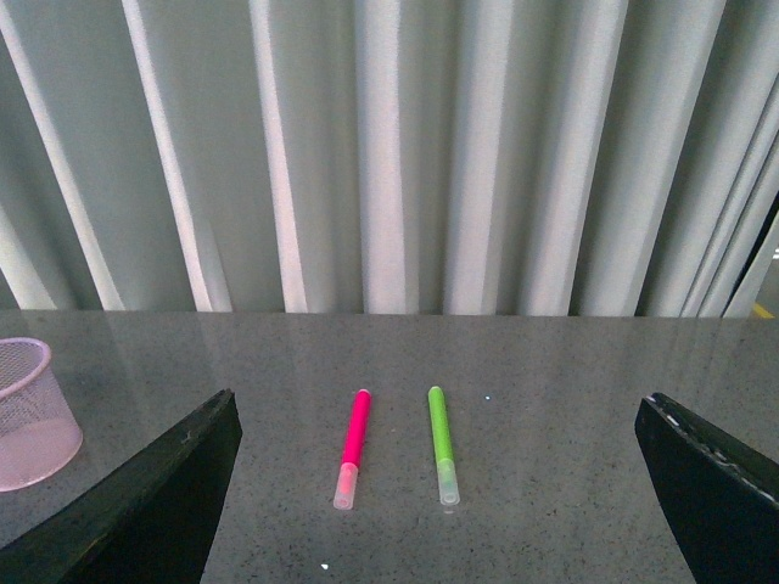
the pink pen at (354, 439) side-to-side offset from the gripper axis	4.1cm left
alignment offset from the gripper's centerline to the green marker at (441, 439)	3.8cm right, 26.3cm down
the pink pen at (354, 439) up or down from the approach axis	down
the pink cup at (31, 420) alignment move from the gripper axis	29.8cm left, 20.9cm down
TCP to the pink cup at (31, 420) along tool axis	20.8cm
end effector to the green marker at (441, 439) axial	24.2cm
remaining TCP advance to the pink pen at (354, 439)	24.0cm
